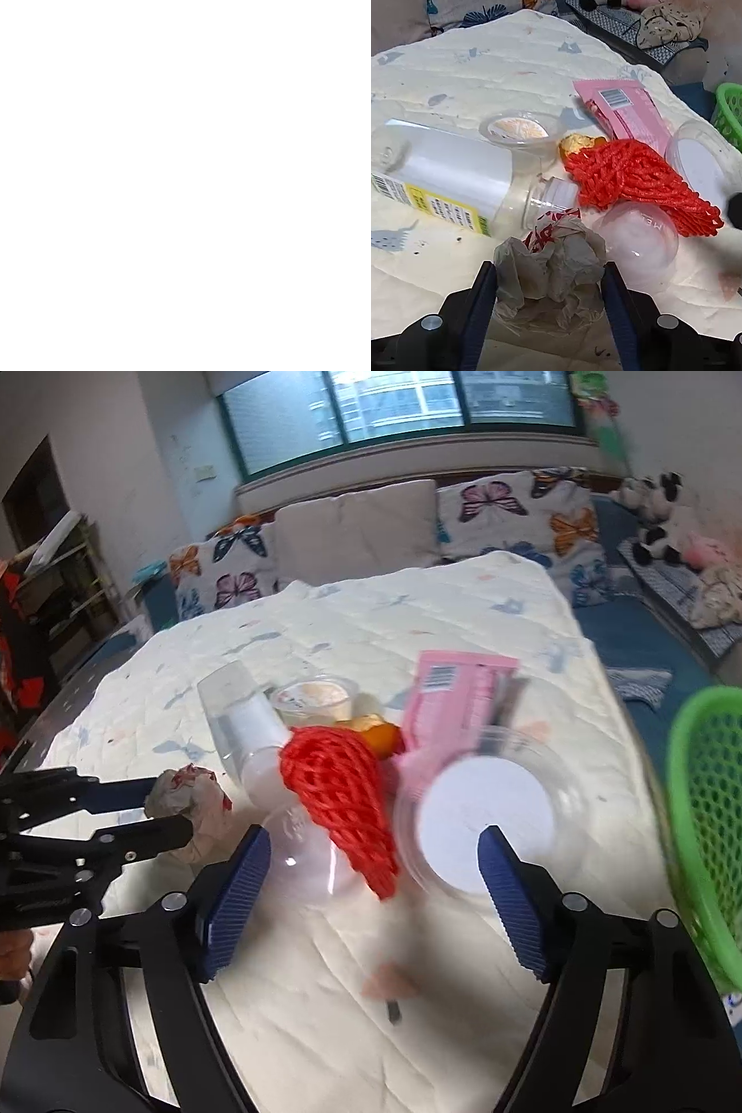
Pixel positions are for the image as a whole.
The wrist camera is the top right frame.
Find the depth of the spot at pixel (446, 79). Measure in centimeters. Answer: About 32.6 cm.
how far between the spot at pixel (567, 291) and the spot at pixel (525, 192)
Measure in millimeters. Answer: About 78 mm.
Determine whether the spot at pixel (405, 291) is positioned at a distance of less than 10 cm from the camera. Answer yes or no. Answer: No.
